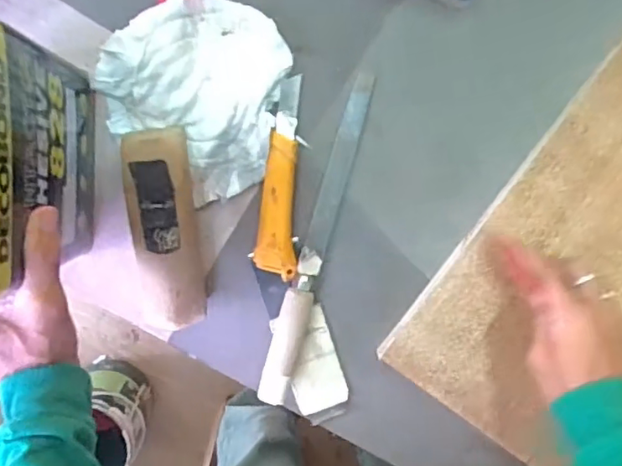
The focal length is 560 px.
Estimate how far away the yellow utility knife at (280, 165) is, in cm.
51.3
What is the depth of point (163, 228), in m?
0.463
